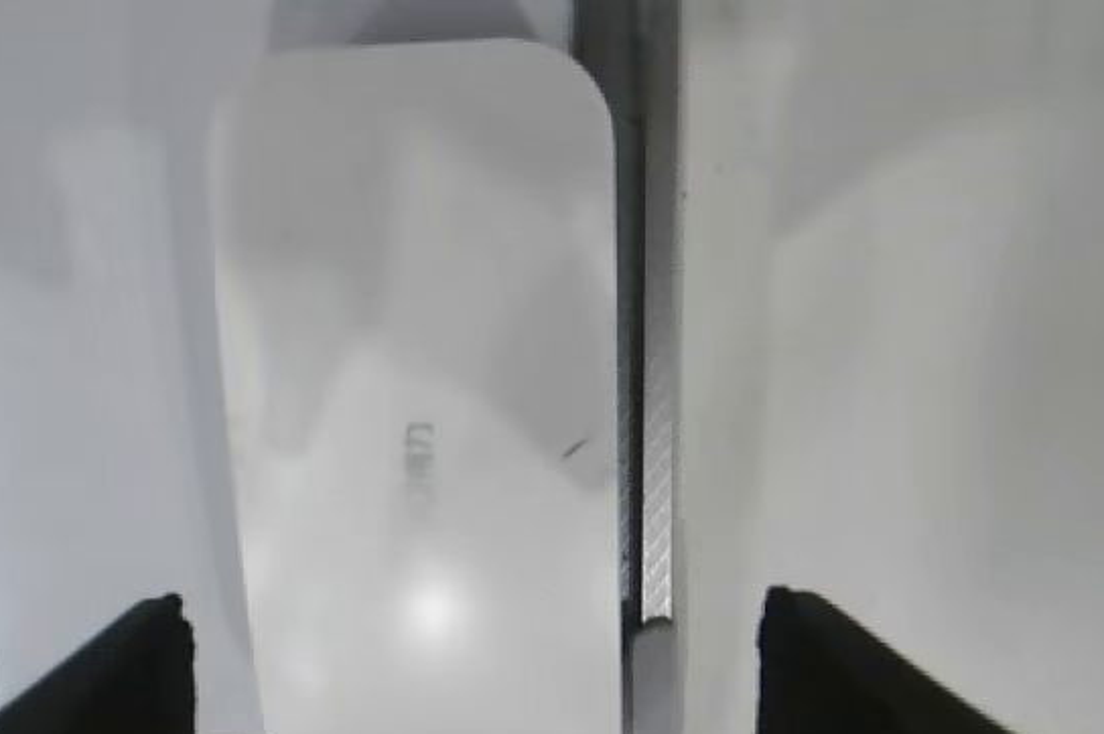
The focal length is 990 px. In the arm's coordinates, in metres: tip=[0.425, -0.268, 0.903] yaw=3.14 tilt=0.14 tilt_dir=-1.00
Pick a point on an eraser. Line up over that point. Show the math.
Eraser: pixel (415, 424)
Spot straight below the gripper: (483, 538)
Error right in the image ≈ -0.011 m
Error up in the image ≈ 0.018 m
Image right, in the arm's axes = (cos(yaw), sin(yaw)) = (cos(3.14), sin(3.14)) = (-1.000, 0.002)
Image up, in the arm's axes = (-sin(yaw), cos(yaw)) = (-0.002, -1.000)
Move = error right × image right + error up × image up = -0.011 × (-1.000, 0.002) + 0.018 × (-0.002, -1.000) = (0.011, -0.018) m
New position = tip + move = (0.425, -0.268) + (0.011, -0.018) = (0.436, -0.286) m
Length of the move = √(0.011² + (-0.018)²) = 0.021 m
Lined up to begin with (within 0.02 m)? 0.021 ≥ 0.02, so no
